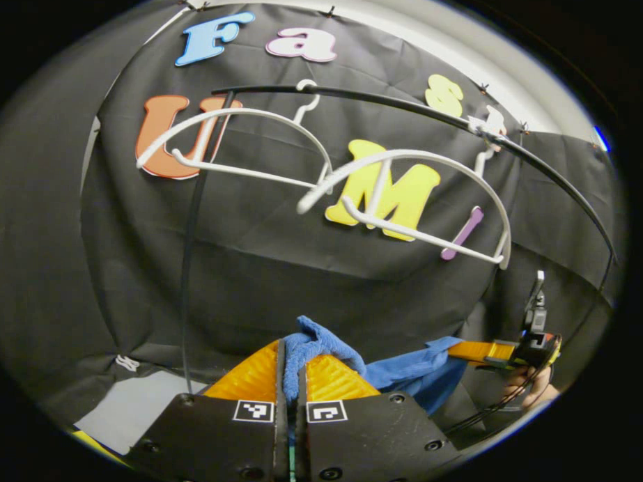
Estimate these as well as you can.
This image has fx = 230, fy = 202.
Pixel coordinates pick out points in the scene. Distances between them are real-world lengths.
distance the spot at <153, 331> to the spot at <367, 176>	39 inches
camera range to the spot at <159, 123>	16 inches
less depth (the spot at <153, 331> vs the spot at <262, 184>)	the spot at <262, 184>
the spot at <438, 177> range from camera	25 inches
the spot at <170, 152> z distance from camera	17 inches
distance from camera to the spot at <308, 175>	22 inches
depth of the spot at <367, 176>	23 inches
